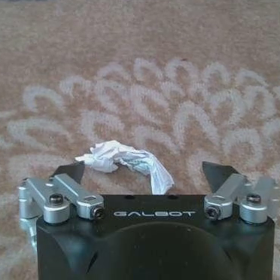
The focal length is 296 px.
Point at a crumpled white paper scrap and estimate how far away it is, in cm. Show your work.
Position in the image: (122, 159)
Edges: (90, 148), (174, 182)
Apparent size = sqrt((174 - 90)^2 + (182 - 148)^2) = 91 px
Physical size ≈ 7.3 cm
Distance = focal length * physical size / apparent size = 296 * 7.3 / 91 = 23.7 cm
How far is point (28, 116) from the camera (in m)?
0.29
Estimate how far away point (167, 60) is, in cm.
37.8
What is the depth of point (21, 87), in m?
0.32
